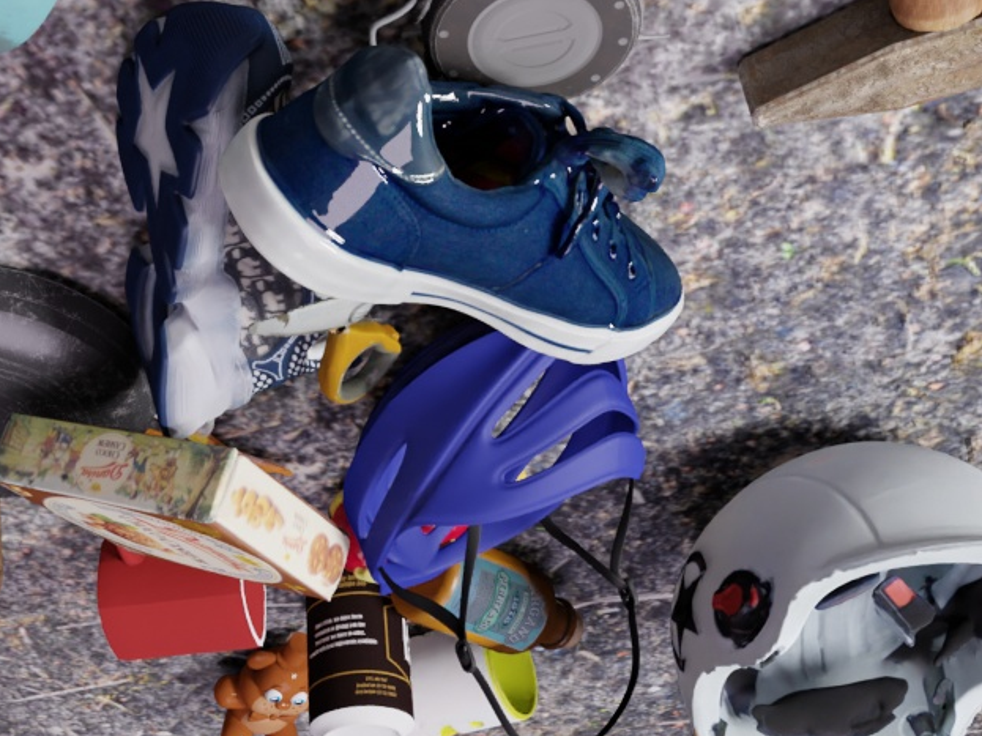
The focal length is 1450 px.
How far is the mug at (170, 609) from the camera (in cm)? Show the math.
Endpoints: (96, 597), (263, 641)
Physical span ≈ 11.5 cm
Span in the image = √((263 - 96)² + (641 - 597)²) = 173 px
Depth = focal length · physical span / span in the image = 1450 · 11.5 / 173 = 96.4 cm
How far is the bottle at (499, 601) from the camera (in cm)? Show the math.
Endpoints: (412, 587), (578, 643)
Physical span ≈ 12.4 cm
Span in the image = √((578 - 412)² + (643 - 587)²) = 175 px
Depth = focal length · physical span / span in the image = 1450 · 12.4 / 175 = 102.7 cm
